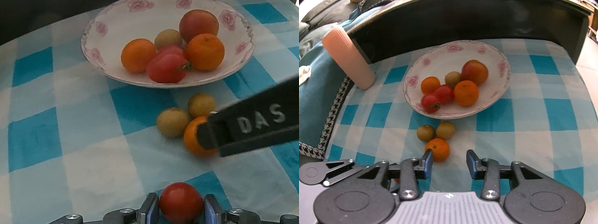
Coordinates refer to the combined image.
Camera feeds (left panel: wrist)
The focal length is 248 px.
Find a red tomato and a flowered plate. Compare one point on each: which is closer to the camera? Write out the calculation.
Red tomato: pixel (180, 202), depth ≈ 14.1 cm
Flowered plate: pixel (104, 29), depth ≈ 25.5 cm
Comparison: 14.1 < 25.5
Closer: red tomato
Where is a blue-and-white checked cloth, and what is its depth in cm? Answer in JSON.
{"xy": [28, 147], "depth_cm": 19.2}
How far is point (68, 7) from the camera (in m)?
0.28
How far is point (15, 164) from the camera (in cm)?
18.1
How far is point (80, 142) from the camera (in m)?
0.20
